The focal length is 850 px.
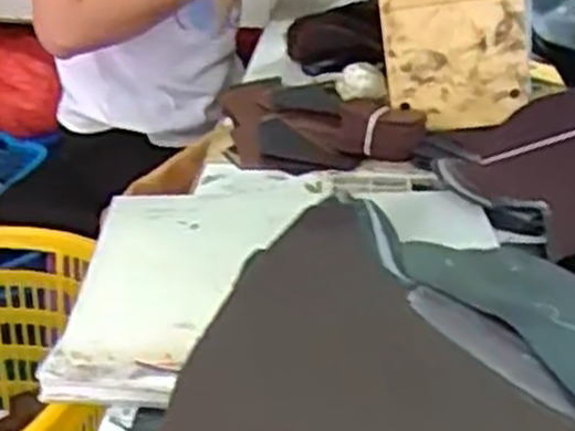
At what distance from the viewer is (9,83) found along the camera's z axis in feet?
7.067

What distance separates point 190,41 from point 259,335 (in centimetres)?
85.3

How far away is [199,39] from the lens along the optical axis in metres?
1.135

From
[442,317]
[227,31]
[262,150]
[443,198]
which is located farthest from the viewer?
[227,31]

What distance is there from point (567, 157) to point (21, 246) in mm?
803

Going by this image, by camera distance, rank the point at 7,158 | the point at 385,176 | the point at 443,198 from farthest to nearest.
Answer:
the point at 7,158
the point at 385,176
the point at 443,198

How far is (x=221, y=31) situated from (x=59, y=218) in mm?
357

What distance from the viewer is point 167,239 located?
665 mm

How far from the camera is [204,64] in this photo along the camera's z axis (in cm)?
118.5

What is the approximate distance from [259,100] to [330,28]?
0.113 metres

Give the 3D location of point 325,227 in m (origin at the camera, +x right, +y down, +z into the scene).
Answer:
(0.016, 0.005, 0.360)

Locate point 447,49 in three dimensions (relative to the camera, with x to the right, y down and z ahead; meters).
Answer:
(0.141, -0.147, 0.747)

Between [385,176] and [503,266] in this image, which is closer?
[503,266]

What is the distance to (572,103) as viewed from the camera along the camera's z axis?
73.6cm

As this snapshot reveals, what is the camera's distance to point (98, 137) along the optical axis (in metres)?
1.288

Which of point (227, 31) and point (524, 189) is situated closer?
point (524, 189)

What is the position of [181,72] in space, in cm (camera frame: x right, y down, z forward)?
(-14.4, -19.5, 117.5)

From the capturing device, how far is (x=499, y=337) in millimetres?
312

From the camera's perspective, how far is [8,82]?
215.7cm

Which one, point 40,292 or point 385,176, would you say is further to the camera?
point 40,292

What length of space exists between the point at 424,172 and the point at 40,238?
660 mm

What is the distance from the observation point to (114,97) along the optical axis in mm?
1293

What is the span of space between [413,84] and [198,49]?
1.562ft
